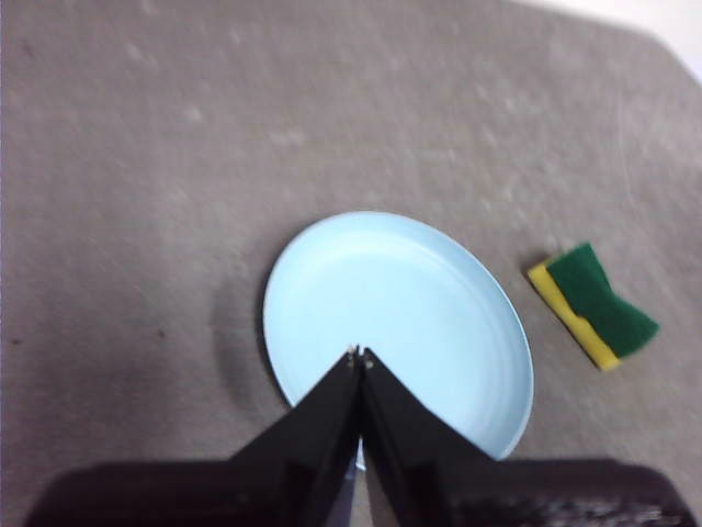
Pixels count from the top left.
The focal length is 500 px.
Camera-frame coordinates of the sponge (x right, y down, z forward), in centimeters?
(20.3, 3.5, 43.6)
